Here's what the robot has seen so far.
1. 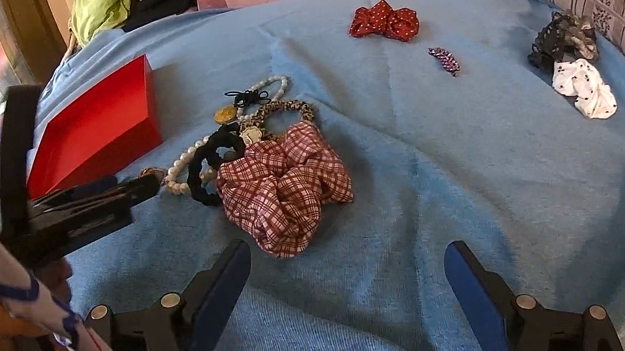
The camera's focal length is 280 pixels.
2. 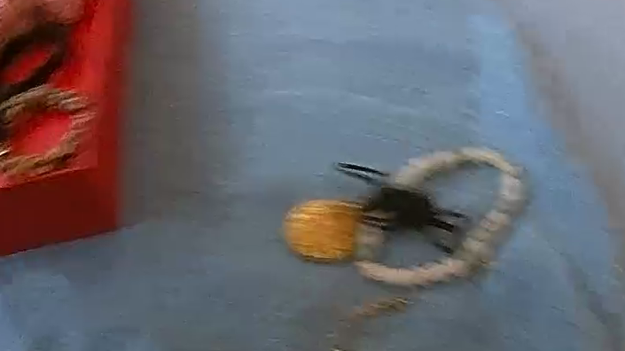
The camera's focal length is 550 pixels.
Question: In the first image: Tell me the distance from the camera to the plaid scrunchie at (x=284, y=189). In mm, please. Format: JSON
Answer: {"result_mm": 154}

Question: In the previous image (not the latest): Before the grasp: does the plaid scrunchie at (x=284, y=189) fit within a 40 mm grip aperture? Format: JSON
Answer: {"result": false}

